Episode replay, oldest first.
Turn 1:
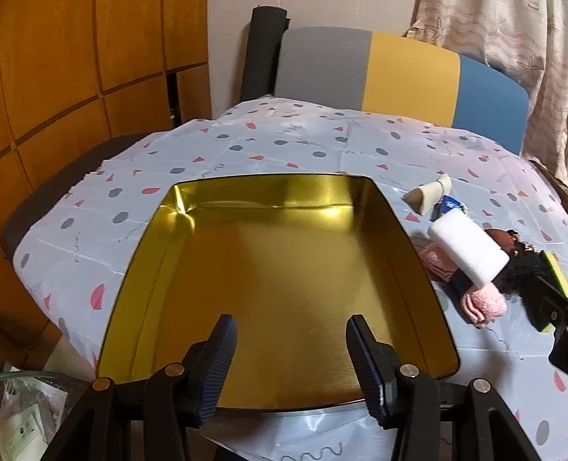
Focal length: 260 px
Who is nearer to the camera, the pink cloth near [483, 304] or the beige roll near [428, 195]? pink cloth
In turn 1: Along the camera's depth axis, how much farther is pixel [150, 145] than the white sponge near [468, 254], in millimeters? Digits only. 353
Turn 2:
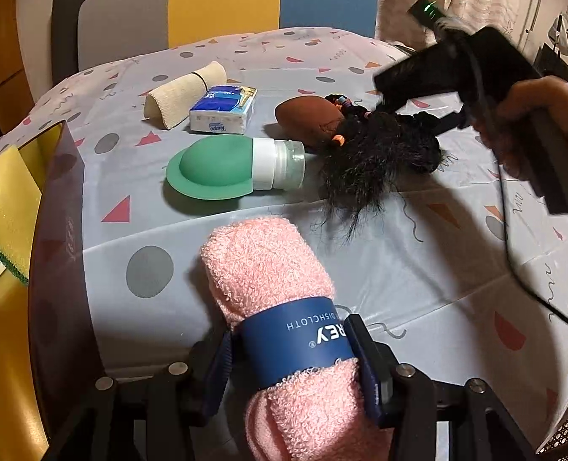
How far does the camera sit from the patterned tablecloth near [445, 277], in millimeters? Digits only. 147
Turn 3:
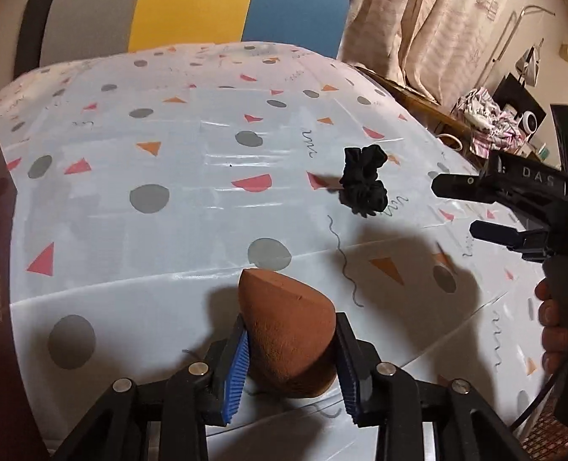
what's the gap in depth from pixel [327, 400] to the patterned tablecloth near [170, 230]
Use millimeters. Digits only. 48
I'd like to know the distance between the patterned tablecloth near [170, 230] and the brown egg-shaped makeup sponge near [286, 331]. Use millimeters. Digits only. 107
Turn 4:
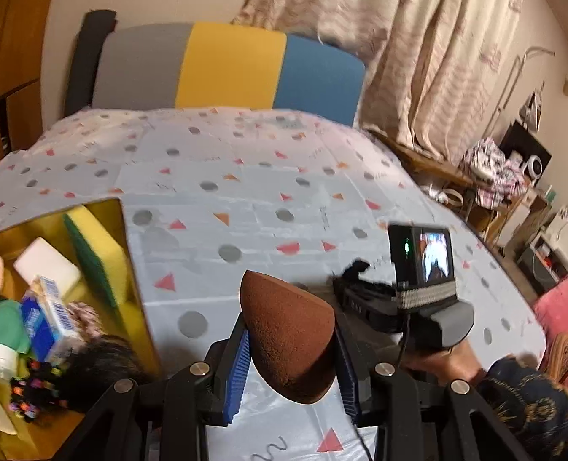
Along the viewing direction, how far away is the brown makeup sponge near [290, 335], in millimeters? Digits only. 100
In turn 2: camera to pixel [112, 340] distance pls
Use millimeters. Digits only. 104
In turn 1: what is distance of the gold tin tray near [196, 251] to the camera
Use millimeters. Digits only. 299
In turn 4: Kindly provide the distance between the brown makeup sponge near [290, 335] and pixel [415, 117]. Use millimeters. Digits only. 1350
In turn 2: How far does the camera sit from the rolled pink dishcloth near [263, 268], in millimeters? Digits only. 109
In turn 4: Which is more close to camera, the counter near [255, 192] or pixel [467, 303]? pixel [467, 303]
